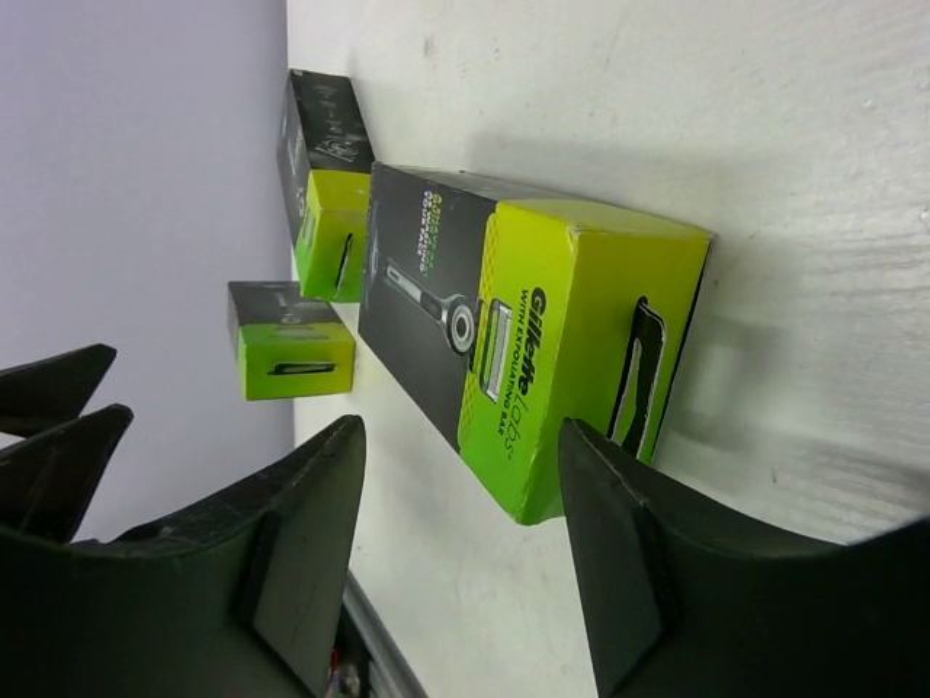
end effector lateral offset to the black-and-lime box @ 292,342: Left: 14.6 centimetres.
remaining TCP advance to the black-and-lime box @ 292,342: 24.8 centimetres.
